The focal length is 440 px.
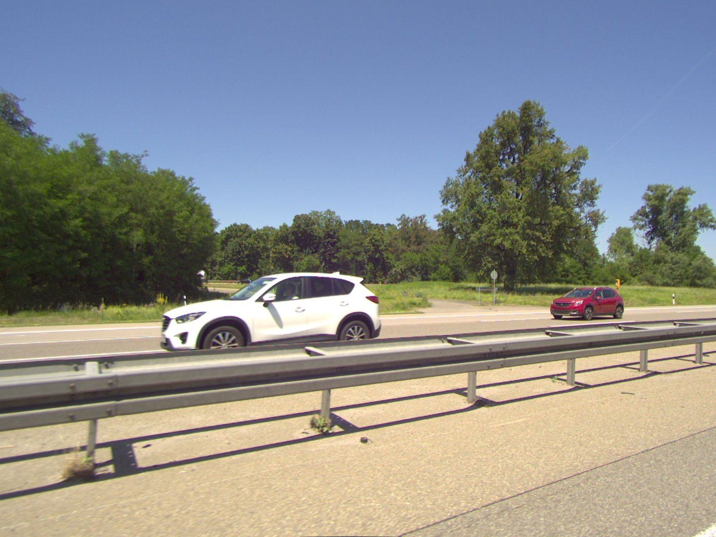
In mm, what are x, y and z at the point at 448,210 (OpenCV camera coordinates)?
(11236, -6891, 54750)

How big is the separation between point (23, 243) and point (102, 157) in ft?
41.1

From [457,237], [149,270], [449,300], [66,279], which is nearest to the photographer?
[449,300]

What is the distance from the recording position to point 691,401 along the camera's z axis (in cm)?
543

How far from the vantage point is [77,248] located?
34.6 meters

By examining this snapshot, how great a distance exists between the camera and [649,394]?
566 cm

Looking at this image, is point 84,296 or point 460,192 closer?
point 84,296

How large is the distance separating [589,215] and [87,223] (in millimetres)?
53013

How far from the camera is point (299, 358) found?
3774mm

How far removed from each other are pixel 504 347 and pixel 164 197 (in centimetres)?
4457

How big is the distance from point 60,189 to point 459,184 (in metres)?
45.9

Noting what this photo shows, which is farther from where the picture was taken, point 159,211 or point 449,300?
point 159,211

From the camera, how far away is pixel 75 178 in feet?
115

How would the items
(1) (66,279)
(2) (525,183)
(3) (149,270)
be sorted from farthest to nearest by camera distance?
(2) (525,183)
(3) (149,270)
(1) (66,279)

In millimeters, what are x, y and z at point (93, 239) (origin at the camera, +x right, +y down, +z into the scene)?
(-21811, -2318, 36158)

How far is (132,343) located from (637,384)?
10209mm

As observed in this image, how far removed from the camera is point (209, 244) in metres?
58.4

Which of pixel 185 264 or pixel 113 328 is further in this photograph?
pixel 185 264

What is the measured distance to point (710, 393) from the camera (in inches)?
228

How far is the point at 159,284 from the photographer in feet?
153

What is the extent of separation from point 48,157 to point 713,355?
135 ft

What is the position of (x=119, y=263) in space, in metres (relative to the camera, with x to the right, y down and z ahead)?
(-21.48, -0.46, 39.55)

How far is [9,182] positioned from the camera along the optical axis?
29.0 metres
